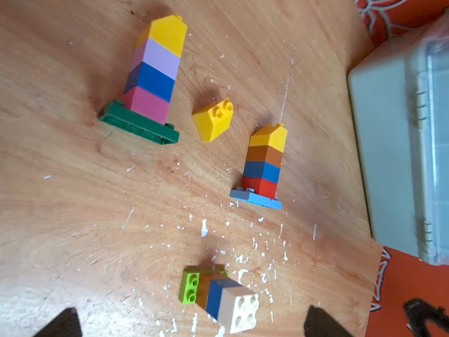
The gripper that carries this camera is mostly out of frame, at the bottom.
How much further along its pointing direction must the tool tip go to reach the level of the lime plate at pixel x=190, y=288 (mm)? Something like 118 millimetres.
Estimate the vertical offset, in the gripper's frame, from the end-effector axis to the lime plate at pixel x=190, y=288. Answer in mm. The gripper's vertical error to the lime plate at pixel x=190, y=288, expressed in its own frame, is 121 millimetres down.
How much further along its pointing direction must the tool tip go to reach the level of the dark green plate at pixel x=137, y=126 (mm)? Something like 124 millimetres.
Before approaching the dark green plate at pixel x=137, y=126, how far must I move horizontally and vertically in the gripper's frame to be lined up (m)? It's 0.042 metres left and 0.044 metres up in the gripper's frame.
